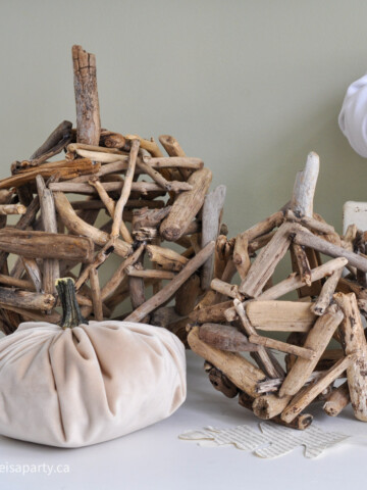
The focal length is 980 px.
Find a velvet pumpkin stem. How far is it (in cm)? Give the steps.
Pixel: (68, 303)
Edge pixels: (63, 278), (73, 326)
Size in the image = sqrt((73 - 63)^2 + (326 - 278)^2) = 49 px
Real size ≈ 3.7 cm
Depth = focal length * real size / size in the image = 980 * 3.7 / 49 = 74.0 cm
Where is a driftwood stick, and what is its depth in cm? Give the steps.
Pixel: (293, 284)
Edge pixels: (225, 315), (346, 259)
Size in the image = sqrt((346 - 225)^2 + (315 - 259)^2) = 133 px
Real size ≈ 10.0 cm
Depth = focal length * real size / size in the image = 980 * 10.0 / 133 = 73.7 cm
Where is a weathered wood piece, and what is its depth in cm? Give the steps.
Pixel: (48, 228)
Edge pixels: (40, 176), (52, 293)
Size in the image = sqrt((52 - 40)^2 + (293 - 176)^2) = 118 px
Real size ≈ 10.0 cm
Depth = focal length * real size / size in the image = 980 * 10.0 / 118 = 83.1 cm
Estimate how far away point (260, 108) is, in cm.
102.4
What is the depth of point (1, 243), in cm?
83.0
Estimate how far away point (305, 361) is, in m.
0.713
